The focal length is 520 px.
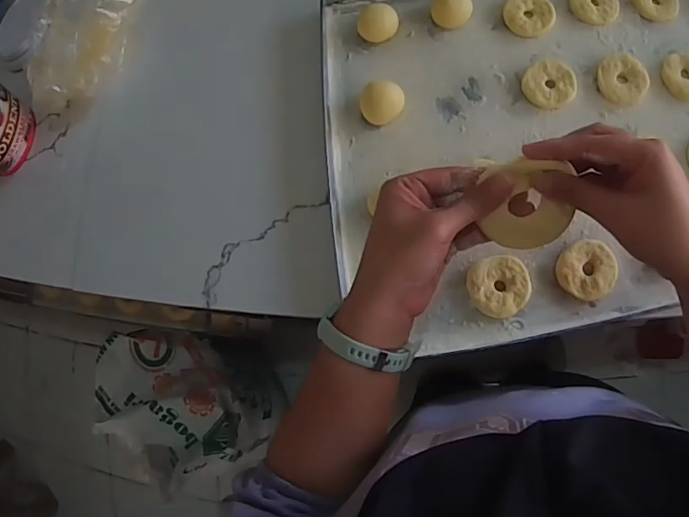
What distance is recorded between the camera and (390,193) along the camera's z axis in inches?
13.38

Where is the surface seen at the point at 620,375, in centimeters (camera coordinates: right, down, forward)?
(68.5, 32.4, 117.6)

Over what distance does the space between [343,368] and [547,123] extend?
0.330m

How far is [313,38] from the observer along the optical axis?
1.874ft

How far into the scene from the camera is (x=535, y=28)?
19.78 inches

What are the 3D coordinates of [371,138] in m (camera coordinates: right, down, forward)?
(0.027, -0.124, 0.534)

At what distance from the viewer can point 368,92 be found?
513 millimetres

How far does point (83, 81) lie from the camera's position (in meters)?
0.591

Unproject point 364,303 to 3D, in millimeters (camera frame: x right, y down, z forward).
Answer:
(12, 29, 329)

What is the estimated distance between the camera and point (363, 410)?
342mm

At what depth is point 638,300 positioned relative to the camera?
1.459ft

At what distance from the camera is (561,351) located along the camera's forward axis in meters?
1.188

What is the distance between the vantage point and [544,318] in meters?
0.466
